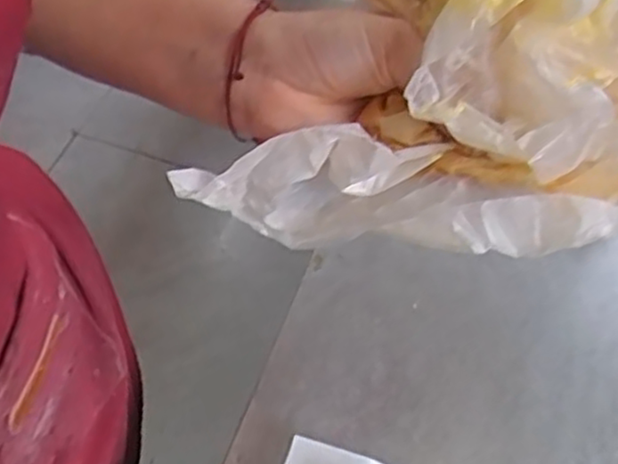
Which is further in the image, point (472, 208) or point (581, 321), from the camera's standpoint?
point (581, 321)

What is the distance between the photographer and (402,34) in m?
0.280

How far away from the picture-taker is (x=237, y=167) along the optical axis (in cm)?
27.3

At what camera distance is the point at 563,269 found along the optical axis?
0.526m

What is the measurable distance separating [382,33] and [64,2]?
0.543ft

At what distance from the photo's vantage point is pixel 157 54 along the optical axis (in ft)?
1.065

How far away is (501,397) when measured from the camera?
0.484 m

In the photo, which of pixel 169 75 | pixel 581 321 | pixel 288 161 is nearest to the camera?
pixel 288 161

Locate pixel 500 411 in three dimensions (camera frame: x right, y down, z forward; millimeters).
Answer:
(132, 124, 477)

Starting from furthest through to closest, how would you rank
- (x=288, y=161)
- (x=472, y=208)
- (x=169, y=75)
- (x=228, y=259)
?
(x=228, y=259) → (x=169, y=75) → (x=288, y=161) → (x=472, y=208)

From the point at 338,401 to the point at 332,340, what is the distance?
46 mm

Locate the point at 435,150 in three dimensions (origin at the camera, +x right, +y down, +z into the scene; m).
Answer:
(0.051, -0.033, 0.281)

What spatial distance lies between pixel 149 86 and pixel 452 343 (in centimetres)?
28.6

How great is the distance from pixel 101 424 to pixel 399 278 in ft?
0.812

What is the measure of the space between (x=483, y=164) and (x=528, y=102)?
2.9cm

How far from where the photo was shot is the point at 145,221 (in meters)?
1.453

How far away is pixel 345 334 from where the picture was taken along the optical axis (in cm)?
50.4

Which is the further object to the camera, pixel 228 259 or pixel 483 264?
pixel 228 259

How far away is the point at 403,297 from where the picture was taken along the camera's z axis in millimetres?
519

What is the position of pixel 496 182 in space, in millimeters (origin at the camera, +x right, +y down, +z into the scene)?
(73, -19, 270)

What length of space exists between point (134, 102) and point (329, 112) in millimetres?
1272

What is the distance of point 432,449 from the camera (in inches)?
18.23
